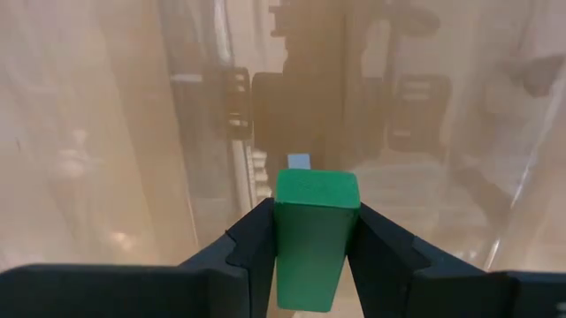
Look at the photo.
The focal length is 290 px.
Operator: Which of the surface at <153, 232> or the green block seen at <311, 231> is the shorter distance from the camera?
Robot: The green block seen at <311, 231>.
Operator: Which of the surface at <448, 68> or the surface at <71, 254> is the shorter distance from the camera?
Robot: The surface at <448, 68>.
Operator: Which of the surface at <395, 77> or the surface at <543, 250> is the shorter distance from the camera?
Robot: The surface at <395, 77>.
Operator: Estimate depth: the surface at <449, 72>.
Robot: 4.4 inches.
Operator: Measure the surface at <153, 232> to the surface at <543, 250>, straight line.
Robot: 7.7 inches.
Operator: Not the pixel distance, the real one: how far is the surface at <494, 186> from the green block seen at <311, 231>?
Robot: 3.8 inches.
